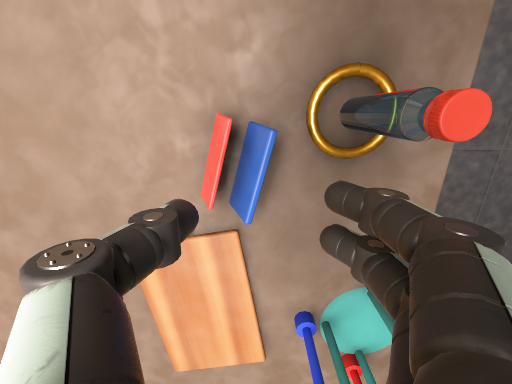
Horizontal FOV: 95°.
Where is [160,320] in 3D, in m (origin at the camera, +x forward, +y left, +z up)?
(0.318, 0.130, -0.175)

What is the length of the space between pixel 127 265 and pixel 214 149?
157 mm

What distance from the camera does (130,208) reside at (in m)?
0.275

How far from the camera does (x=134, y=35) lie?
0.218 metres

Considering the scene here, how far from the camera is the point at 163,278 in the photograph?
11.63 inches

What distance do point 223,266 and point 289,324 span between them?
0.453 ft

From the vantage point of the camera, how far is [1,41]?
22.0cm

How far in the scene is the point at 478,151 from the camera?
1.082 meters

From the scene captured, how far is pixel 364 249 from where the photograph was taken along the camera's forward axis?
0.416 feet

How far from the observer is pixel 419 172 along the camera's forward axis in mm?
261

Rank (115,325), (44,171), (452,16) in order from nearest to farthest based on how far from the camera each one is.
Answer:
(115,325) < (452,16) < (44,171)

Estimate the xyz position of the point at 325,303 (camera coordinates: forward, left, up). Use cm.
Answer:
(32.1, -9.6, -15.3)

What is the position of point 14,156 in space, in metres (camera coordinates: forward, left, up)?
(0.255, 0.264, 0.039)

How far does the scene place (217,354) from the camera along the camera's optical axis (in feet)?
1.112

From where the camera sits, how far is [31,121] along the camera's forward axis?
243mm

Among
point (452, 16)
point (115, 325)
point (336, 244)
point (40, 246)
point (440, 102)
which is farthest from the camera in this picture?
point (40, 246)

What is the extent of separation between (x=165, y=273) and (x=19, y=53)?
26.9 centimetres

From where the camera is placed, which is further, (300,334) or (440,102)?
(300,334)

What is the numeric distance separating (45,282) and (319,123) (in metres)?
0.238

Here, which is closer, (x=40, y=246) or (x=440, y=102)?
(x=440, y=102)

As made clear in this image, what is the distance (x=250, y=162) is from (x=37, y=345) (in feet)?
0.629

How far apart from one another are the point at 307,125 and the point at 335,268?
0.186 metres

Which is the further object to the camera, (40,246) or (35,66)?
(40,246)
